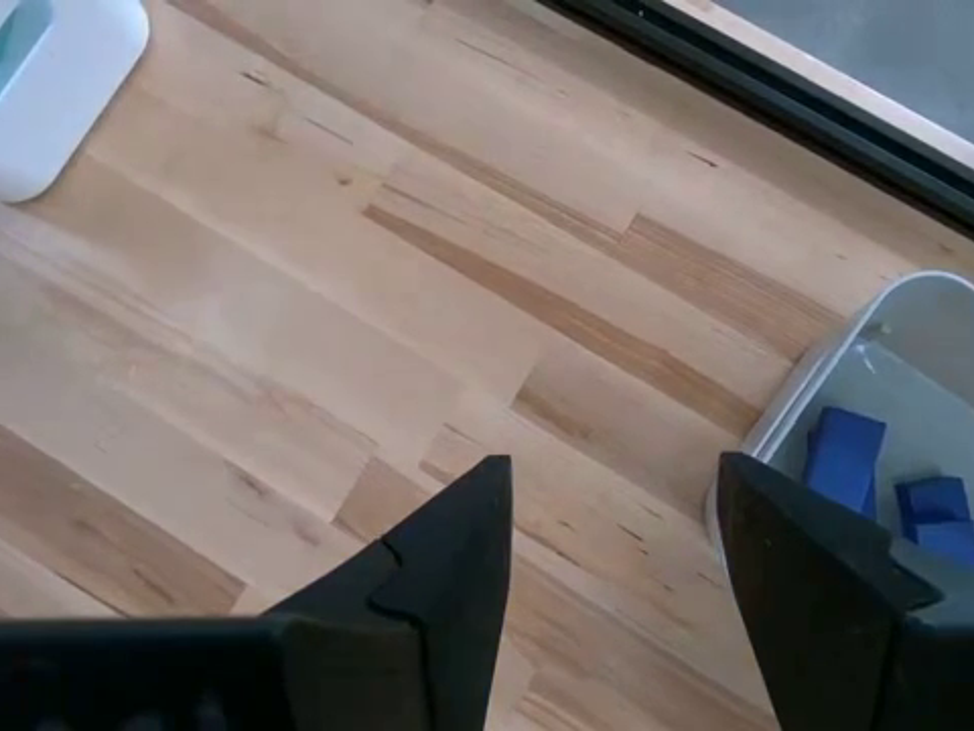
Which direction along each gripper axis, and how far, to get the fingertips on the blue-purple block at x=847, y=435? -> 11.3cm to the right, then 7.1cm down, then 16.0cm forward.
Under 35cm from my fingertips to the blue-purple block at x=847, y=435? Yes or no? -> Yes.
